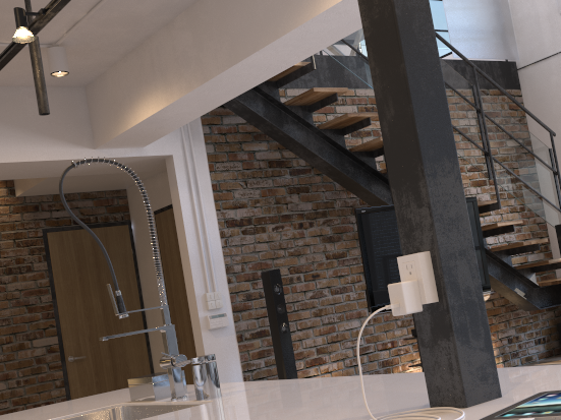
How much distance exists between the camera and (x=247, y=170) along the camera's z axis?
7.01 meters

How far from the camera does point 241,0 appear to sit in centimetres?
466

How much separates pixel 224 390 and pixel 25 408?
16.5ft

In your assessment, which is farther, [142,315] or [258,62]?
[142,315]

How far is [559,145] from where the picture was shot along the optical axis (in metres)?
8.57

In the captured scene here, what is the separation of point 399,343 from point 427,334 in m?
5.93

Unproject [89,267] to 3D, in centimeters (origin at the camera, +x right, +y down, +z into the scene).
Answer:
(-165, 51, 803)

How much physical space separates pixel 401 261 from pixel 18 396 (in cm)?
646

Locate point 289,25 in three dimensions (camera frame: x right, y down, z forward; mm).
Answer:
(46, -878, 4330)

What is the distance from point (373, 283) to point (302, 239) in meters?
1.05

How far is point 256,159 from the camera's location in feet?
23.2

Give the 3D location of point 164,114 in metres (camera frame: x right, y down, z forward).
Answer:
(-0.71, -0.59, 5.64)

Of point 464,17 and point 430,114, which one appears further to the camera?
point 464,17

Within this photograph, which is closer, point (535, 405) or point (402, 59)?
point (535, 405)

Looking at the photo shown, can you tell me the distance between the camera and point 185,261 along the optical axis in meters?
6.66

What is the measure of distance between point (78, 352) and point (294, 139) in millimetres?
2790

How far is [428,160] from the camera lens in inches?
65.9

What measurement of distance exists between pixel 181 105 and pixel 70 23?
2.56 feet

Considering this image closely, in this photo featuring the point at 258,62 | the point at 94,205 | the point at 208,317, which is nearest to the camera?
the point at 258,62

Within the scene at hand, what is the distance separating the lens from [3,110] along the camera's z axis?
20.0ft

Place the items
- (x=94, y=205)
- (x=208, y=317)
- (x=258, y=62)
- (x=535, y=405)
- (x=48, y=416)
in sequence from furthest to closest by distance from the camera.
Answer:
(x=94, y=205), (x=208, y=317), (x=258, y=62), (x=48, y=416), (x=535, y=405)

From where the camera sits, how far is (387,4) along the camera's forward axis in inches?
67.3

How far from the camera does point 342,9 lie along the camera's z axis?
4113 mm
